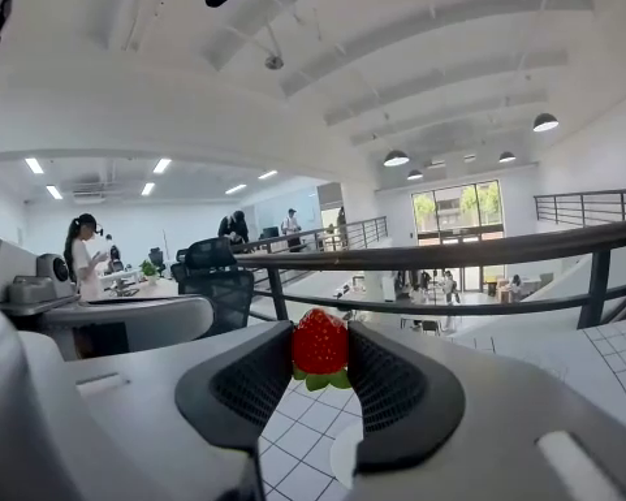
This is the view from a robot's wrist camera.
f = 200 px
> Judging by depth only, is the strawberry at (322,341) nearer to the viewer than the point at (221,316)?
Yes
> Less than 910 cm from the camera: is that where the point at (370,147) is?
Yes
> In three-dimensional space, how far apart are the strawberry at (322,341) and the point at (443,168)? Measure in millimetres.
I'd say 6897 mm.
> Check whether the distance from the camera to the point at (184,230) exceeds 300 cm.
Yes
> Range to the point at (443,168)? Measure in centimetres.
It's 506.6 cm away.
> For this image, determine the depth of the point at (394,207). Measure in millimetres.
It's about 6228 mm away.
